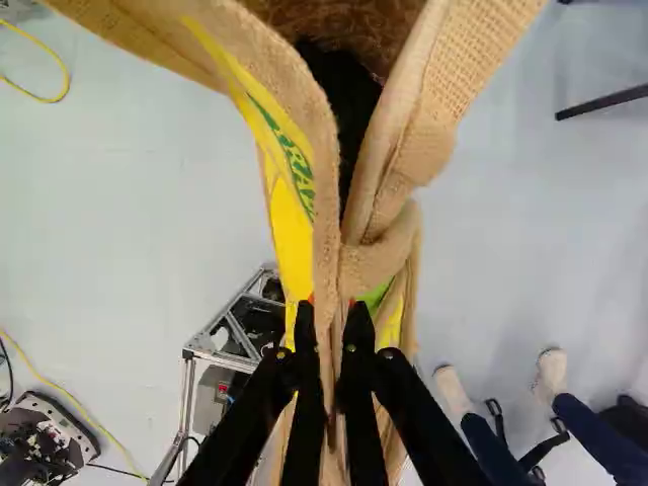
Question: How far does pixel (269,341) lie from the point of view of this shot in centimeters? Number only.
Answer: 69.3

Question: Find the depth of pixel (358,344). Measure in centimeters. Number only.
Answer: 13.4

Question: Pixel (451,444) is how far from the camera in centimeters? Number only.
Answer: 8.5

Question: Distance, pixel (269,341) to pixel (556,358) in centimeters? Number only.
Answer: 124.9

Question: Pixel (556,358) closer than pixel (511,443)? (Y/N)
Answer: Y

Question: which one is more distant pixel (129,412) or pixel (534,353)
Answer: pixel (129,412)

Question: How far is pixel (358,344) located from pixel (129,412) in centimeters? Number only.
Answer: 187.8

